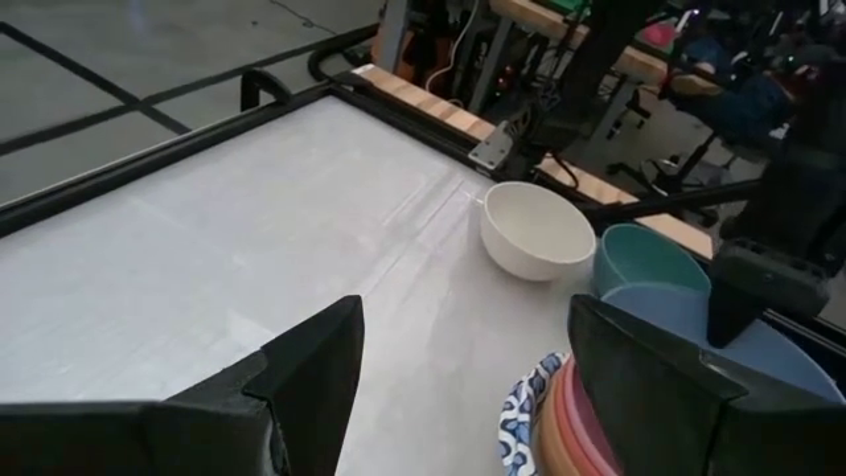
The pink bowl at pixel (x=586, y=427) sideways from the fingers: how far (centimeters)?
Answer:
Right 10 cm.
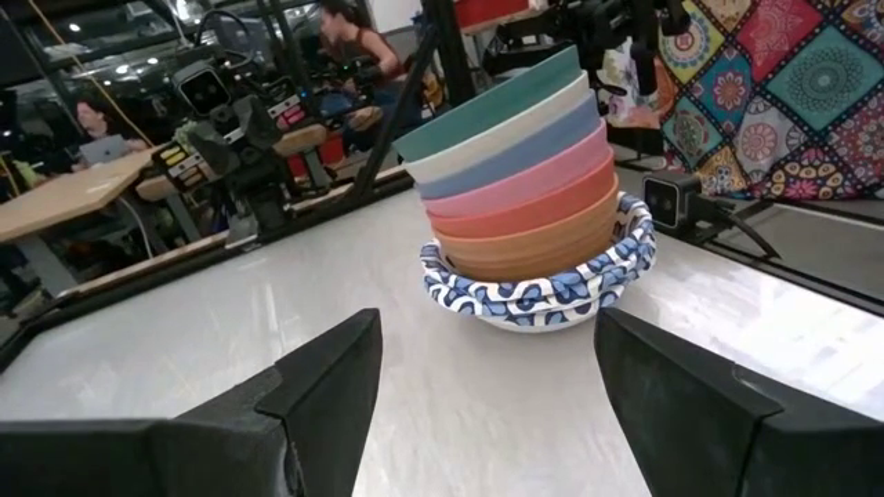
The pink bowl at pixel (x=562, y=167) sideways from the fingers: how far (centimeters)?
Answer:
Right 7 cm.
